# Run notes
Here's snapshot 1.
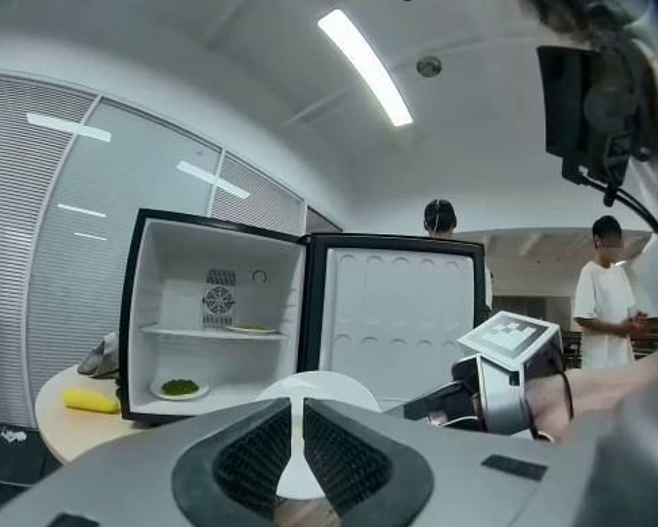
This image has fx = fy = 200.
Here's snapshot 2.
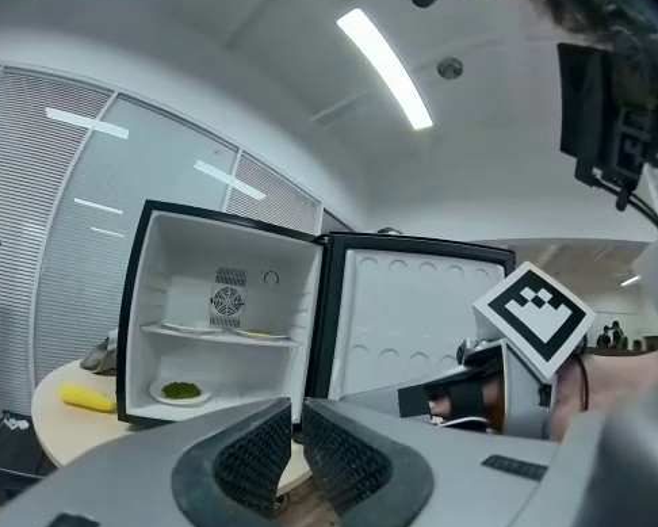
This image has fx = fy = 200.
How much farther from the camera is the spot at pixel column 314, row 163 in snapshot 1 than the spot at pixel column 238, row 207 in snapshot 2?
43 inches.
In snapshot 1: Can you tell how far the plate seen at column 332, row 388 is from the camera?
8 inches.
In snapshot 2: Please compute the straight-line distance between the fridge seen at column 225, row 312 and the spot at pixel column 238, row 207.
54 inches.
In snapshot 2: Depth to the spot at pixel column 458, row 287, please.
15 inches.
